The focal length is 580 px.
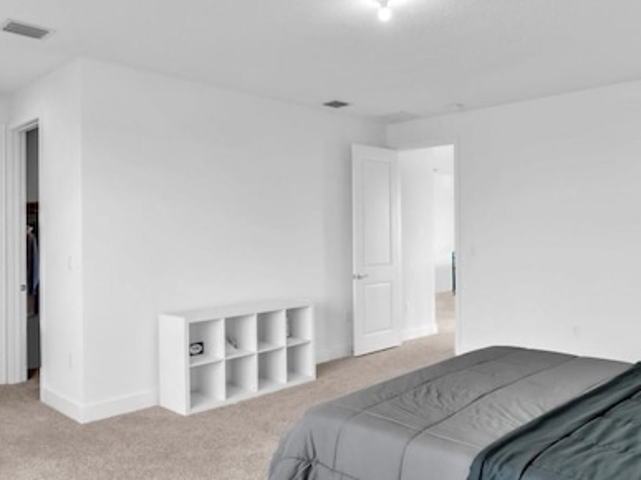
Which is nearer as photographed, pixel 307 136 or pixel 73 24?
pixel 73 24

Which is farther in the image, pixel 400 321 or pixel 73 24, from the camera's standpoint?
pixel 400 321

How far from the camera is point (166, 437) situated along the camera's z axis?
3.67m

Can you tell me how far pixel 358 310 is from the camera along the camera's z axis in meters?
6.03

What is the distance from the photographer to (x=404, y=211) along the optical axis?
735cm

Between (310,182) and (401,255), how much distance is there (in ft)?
5.68

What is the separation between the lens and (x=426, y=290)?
745cm

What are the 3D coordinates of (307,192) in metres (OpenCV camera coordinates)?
(-0.13, -0.46, 5.70)

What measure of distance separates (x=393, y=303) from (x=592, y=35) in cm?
350

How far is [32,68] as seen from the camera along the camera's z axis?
14.0 ft

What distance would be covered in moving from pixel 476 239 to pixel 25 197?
4.23 meters

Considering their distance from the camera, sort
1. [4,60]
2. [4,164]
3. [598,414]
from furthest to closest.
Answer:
[4,164]
[4,60]
[598,414]

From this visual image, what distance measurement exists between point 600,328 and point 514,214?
4.17 feet

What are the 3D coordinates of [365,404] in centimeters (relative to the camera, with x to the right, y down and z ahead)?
(18, 67, 237)

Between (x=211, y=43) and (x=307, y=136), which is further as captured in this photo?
(x=307, y=136)

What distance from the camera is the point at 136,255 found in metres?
4.34

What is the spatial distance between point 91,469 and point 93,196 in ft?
6.10

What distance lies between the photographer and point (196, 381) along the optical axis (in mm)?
4593

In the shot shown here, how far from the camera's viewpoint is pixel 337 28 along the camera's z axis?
140 inches

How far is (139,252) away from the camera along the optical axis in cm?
436

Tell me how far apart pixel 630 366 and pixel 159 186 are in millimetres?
3358

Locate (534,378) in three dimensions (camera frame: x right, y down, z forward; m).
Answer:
(1.02, 0.66, 2.79)

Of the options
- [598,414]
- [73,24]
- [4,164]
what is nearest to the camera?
[598,414]
